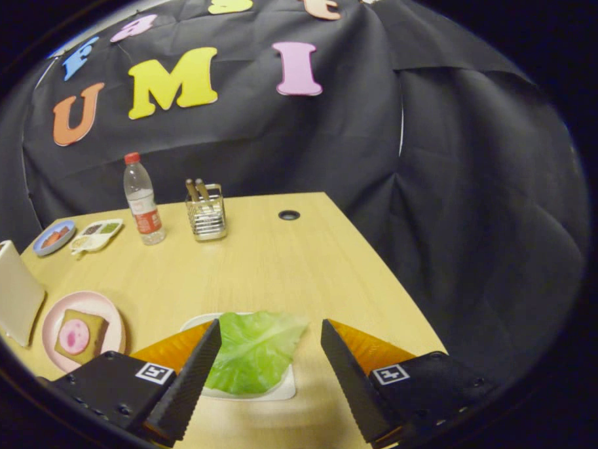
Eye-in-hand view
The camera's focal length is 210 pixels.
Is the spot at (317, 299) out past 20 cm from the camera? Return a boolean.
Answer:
True
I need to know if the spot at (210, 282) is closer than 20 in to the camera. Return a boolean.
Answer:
True
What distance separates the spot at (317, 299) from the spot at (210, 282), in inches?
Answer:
7
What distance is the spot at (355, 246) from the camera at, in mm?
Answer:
428
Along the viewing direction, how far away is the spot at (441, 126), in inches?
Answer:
20
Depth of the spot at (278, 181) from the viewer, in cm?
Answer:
81
